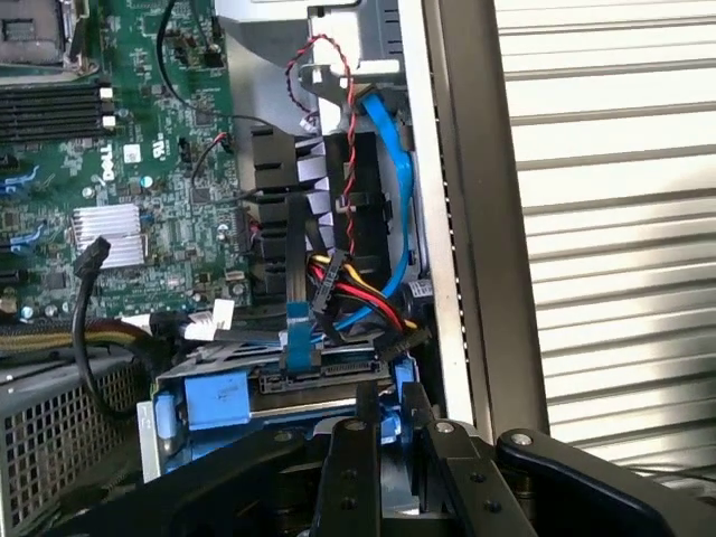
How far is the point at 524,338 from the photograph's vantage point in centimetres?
19.1

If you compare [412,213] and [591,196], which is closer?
[412,213]

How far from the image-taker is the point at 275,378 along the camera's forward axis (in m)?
0.20

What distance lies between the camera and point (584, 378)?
1.246 ft

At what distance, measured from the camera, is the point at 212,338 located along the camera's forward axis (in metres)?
0.27

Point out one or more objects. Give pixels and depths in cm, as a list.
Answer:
- case wall [452, 224]: 19.0 cm
- disk [216, 399]: 19.1 cm

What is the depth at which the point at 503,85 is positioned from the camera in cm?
19.8

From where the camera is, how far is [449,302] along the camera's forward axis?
7.43 inches

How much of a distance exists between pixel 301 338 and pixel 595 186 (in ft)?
1.13

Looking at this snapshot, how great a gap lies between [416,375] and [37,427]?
17.3 cm

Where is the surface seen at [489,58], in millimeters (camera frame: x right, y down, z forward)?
(59, -96, 195)

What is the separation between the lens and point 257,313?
0.32m

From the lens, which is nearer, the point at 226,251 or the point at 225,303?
the point at 225,303

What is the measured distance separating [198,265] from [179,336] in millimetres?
70

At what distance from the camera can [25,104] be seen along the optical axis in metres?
0.32

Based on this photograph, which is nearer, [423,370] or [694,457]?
[423,370]

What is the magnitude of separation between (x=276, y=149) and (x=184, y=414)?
6.08 inches

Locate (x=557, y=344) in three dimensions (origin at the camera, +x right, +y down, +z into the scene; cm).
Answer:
(17.3, 6.1, 37.9)
